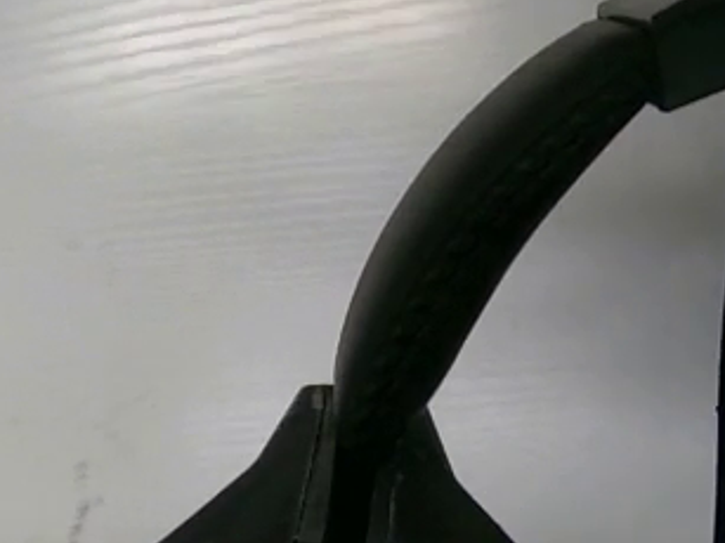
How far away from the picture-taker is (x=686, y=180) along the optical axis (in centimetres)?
29.0

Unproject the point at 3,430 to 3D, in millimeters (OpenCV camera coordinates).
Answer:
(-135, 60, 352)

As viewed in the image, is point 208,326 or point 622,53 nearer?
point 622,53

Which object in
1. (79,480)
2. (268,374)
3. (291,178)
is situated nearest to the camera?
(291,178)

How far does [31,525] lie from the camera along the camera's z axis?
362mm

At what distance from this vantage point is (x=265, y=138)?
0.307 meters

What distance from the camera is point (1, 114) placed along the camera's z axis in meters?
0.318

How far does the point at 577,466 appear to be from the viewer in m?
0.322

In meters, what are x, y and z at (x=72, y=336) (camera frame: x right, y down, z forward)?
(-0.104, 0.023, 0.337)

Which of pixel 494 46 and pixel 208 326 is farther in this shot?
pixel 208 326

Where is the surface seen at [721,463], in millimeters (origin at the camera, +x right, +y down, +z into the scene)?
(123, 66, 310)

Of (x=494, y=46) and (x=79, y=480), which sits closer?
(x=494, y=46)

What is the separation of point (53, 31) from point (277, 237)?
0.321 ft

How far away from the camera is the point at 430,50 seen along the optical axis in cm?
29.1

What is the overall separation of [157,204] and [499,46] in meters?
0.125

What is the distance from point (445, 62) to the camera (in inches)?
11.48

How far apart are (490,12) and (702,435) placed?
6.23 inches

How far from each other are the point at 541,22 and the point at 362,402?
0.203 m

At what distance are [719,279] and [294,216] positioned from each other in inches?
5.55

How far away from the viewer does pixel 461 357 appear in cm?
31.7

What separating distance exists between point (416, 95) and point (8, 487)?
0.709ft

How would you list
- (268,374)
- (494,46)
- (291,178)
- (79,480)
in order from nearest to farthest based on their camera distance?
(494,46) < (291,178) < (268,374) < (79,480)

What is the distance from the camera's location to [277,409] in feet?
1.093
